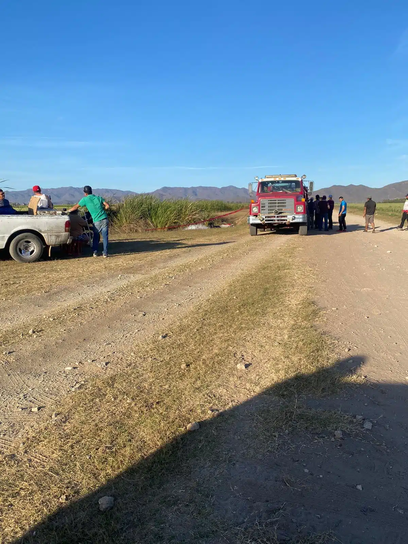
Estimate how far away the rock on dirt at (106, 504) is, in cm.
246.3
